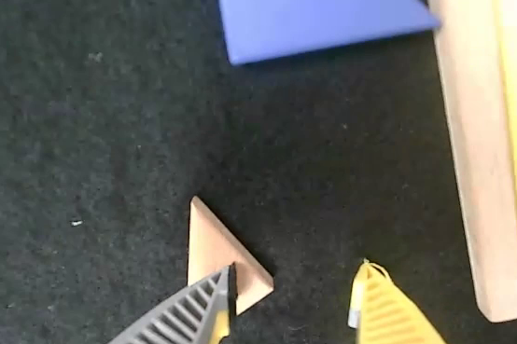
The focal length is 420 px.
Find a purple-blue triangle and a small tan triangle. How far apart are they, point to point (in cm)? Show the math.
Purple-blue triangle: pixel (265, 28), depth: about 9.6 cm
Small tan triangle: pixel (216, 248), depth: about 11.9 cm
Difference in the image plane: about 5.3 cm
Depth difference = 11.9 - 9.6 = 2.3 cm
Total distance = sqrt(difference in the image plane^2 + depth difference^2) = sqrt(5.3^2 + 2.3^2) = 5.8 cm
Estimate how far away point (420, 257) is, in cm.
12.2
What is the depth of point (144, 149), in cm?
11.2
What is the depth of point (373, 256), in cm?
12.2
